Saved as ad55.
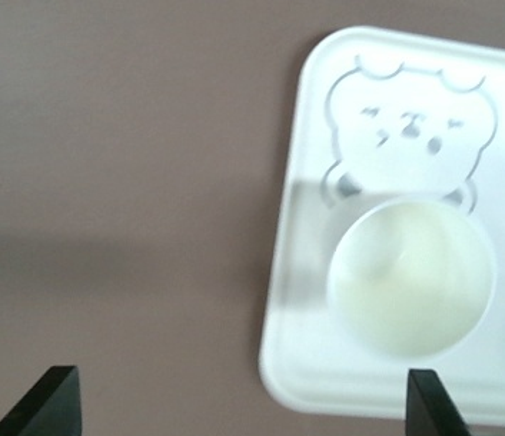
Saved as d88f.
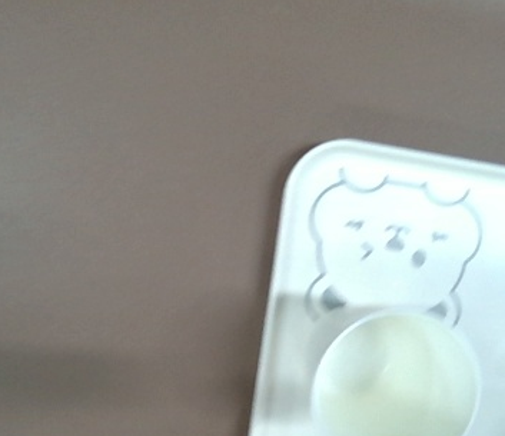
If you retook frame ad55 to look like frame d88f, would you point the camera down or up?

up

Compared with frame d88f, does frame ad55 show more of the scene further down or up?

down

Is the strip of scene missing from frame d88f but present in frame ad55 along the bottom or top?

bottom

